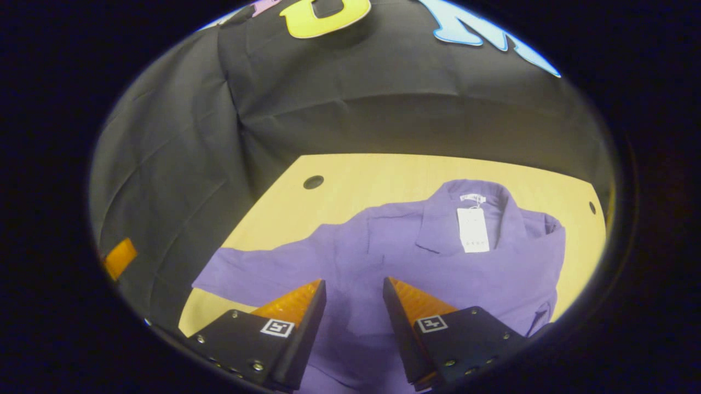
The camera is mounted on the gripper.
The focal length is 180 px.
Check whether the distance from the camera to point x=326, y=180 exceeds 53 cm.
nope
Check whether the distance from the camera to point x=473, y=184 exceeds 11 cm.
yep
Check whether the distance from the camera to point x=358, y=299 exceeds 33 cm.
nope
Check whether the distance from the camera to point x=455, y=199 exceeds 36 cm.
nope
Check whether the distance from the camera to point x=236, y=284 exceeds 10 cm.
yep
